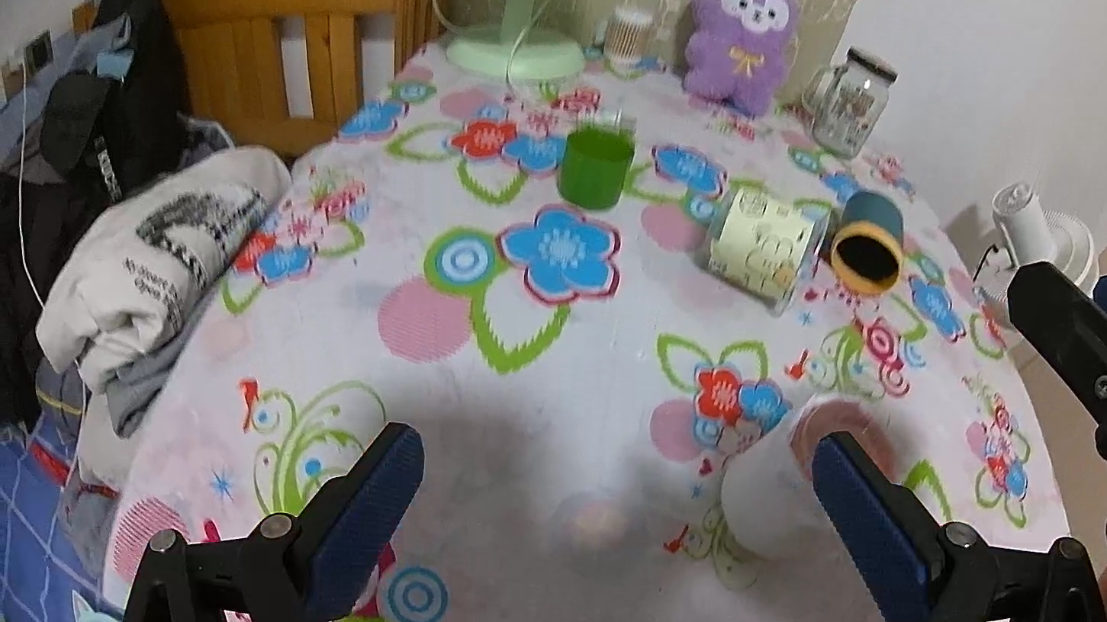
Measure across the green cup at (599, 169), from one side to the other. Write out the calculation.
Actual size: about 4.9 cm
Edges: (562, 160), (626, 176)
Size in the image = sqrt((626 - 562)^2 + (176 - 160)^2) = 66 px
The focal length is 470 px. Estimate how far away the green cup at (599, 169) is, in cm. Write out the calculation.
Depth = focal length * actual size / size in the image = 470 * 4.9 / 66 = 34.9 cm
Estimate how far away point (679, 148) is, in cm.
45.1
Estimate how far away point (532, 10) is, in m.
0.49
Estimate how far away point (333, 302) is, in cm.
24.5
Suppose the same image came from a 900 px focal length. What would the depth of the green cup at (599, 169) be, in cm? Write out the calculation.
Depth = focal length * actual size / size in the image = 900 * 4.9 / 66 = 66.8 cm
